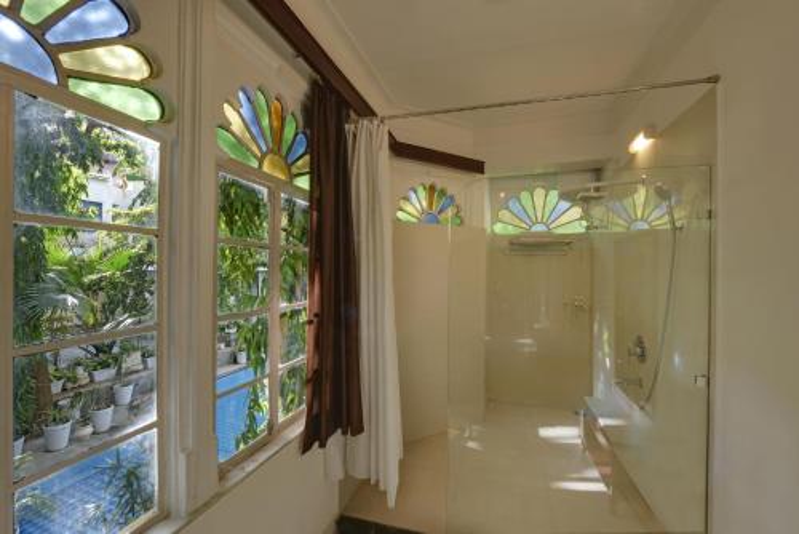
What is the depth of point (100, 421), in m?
0.835
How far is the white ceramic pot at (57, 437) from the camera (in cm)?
74.4
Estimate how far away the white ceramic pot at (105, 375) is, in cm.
83.9
